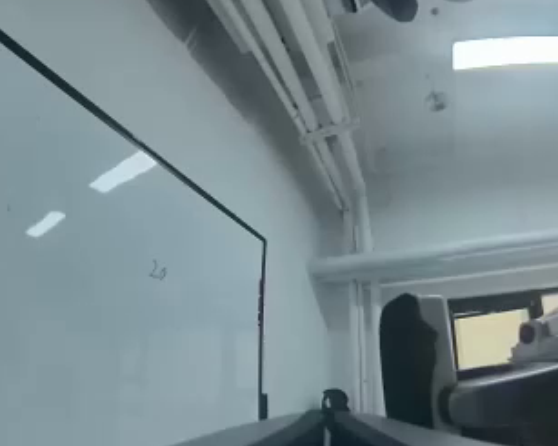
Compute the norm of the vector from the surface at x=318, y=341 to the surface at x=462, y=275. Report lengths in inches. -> Best guess: 61.1 inches.
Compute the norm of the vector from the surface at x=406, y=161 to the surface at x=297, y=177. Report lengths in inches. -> Best guess: 51.2 inches.
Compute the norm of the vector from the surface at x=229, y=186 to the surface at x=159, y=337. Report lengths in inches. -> Best guess: 42.1 inches.
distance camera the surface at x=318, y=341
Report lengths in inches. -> It's roughly 88.7 inches from the lens.
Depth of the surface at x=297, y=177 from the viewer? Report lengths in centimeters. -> 253.2 centimeters, roughly.
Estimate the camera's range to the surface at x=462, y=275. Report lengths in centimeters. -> 226.1 centimeters, roughly.
